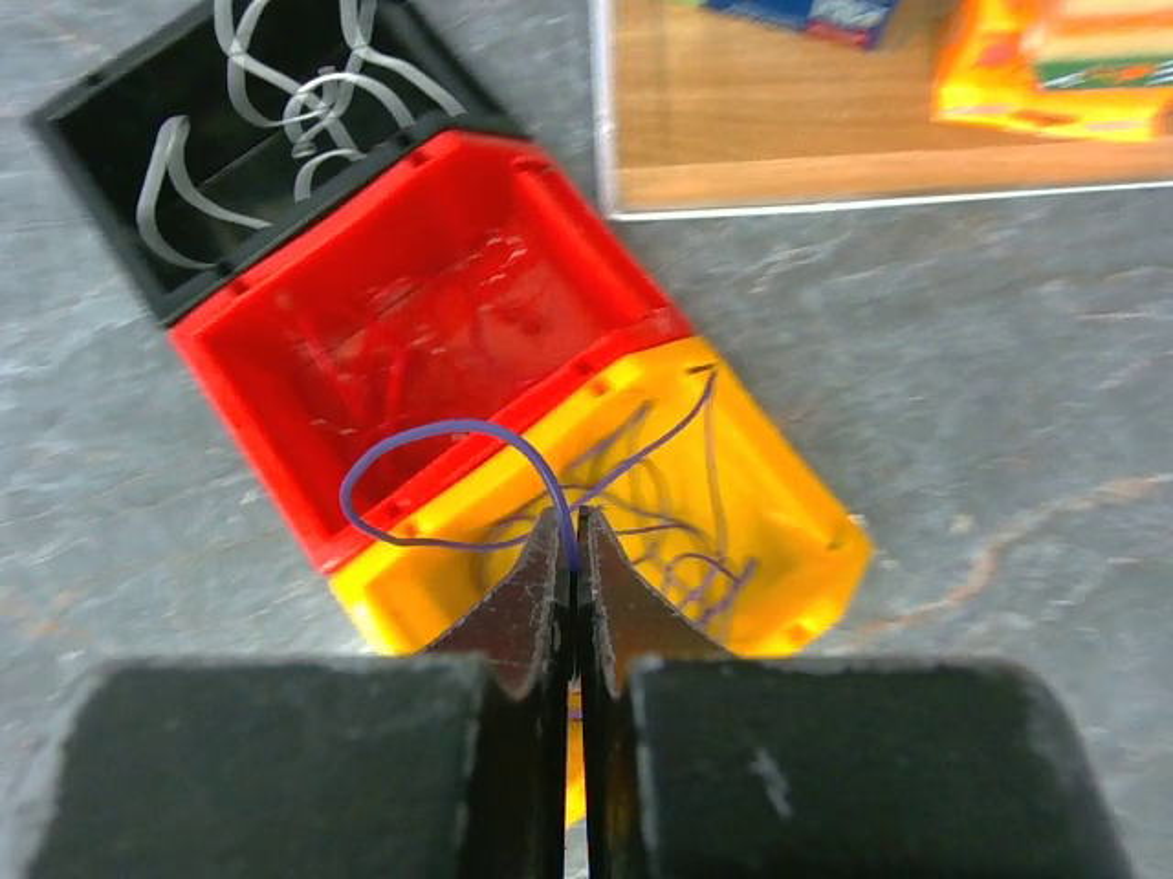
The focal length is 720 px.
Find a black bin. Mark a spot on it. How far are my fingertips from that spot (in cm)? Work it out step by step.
Where the fingertips would meet: pixel (572, 528), depth: about 14.9 cm
Black bin: pixel (99, 127), depth: about 31.1 cm
Forward = object depth - fingertip depth = 31.1 - 14.9 = 16.2 cm
Right of the fingertips: about -21.0 cm
Down from the fingertips: about -15.6 cm
Total distance = sqrt(forward^2 + right^2 + down^2) = sqrt(16.2^2 + (-21.0)^2 + (-15.6)^2) = 30.8 cm
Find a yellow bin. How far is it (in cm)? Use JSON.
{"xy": [739, 535], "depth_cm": 32.2}
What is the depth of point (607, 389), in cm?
26.8
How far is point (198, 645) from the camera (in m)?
0.336
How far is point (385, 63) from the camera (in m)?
0.333
